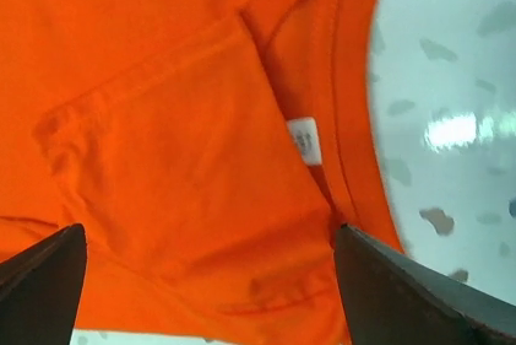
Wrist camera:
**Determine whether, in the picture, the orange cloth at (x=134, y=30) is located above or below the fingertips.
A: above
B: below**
A

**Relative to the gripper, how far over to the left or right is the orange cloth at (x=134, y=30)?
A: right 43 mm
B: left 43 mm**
B

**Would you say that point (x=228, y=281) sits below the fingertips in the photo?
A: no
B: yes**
B

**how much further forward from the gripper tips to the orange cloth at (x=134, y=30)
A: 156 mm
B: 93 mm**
A

